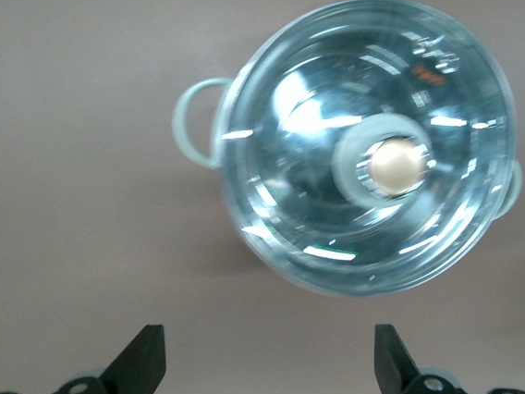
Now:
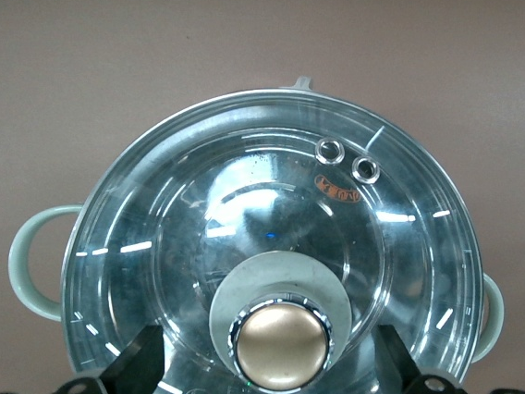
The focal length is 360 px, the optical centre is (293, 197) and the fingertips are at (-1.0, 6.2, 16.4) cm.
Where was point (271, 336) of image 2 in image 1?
[391, 160]
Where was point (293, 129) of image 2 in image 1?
[394, 29]
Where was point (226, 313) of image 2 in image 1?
[352, 153]
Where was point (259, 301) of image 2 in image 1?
[379, 140]
